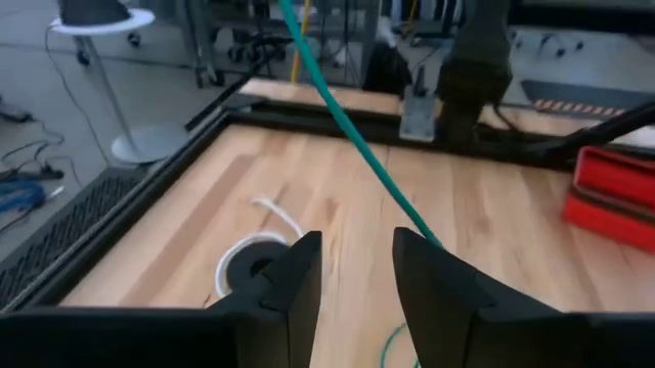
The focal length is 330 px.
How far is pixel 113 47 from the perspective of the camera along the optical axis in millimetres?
3049

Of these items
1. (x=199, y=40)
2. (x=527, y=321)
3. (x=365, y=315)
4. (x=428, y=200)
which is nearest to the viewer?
(x=527, y=321)

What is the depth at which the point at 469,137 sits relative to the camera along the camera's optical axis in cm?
48.9

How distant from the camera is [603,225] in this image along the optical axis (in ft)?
1.214

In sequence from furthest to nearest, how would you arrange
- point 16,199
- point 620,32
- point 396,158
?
point 16,199, point 620,32, point 396,158

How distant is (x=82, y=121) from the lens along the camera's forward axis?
203.9 cm

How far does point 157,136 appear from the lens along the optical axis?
1.898m

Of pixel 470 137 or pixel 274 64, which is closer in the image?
pixel 470 137

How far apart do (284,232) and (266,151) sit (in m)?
0.166

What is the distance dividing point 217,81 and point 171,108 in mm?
463

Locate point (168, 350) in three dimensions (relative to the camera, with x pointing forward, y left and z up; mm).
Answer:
(35, 17, -17)

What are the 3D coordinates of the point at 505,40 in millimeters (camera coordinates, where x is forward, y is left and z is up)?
(400, -213, 179)

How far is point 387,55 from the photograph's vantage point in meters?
1.891

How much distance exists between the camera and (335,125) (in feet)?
1.728

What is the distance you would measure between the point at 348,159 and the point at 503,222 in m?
0.217

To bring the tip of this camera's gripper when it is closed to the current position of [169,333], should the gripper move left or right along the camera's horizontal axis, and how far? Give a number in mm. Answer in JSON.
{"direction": "left", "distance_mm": 27}

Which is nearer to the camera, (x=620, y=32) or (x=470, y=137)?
(x=470, y=137)

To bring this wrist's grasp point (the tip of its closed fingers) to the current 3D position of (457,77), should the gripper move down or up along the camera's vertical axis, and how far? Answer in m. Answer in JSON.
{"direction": "up", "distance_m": 0.163}

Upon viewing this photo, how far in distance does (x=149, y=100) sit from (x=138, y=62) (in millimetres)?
814

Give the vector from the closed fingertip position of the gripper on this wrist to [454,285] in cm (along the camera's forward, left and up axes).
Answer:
(-4.3, -1.5, -0.1)

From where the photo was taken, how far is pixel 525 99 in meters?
2.375

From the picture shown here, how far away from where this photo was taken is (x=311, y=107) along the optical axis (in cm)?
56.3

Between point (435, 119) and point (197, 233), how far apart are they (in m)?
0.392

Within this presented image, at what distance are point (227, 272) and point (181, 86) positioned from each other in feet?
8.263

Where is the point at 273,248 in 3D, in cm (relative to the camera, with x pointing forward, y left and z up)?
(31.4, 5.3, -5.8)

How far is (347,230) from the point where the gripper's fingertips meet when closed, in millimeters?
271
